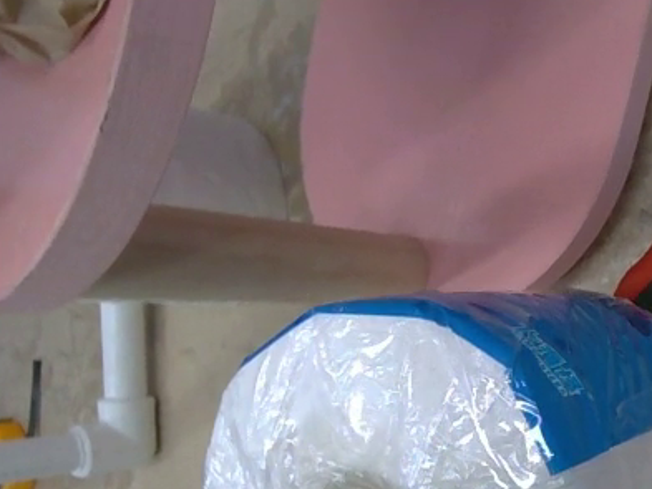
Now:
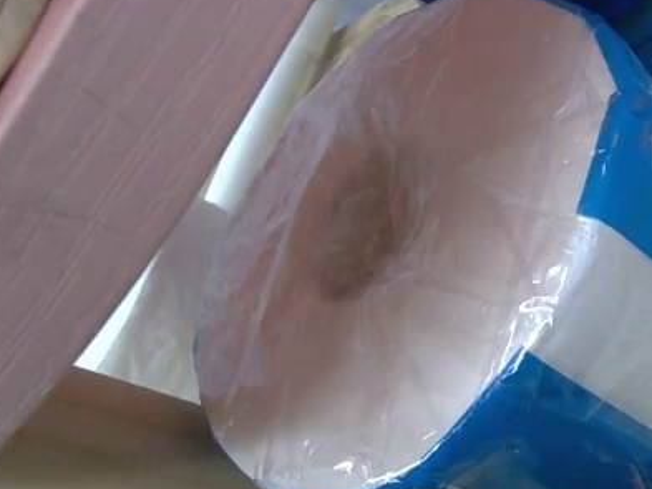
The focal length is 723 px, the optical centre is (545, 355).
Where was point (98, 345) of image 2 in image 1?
hidden
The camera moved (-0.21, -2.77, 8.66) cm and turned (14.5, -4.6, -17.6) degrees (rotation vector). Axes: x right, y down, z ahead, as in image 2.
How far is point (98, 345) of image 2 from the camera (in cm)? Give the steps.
In image 1: hidden, so can't triangulate
Depth ≈ 26.8 cm
